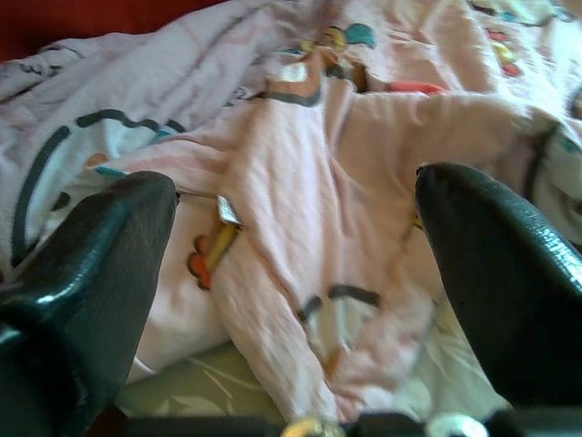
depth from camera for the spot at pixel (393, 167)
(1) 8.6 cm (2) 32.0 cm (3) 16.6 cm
(2) 32.0 cm

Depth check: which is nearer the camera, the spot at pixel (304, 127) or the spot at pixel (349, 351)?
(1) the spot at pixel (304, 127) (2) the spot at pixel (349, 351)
(2) the spot at pixel (349, 351)

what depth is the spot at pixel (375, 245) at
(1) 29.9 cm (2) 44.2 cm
(1) 29.9 cm

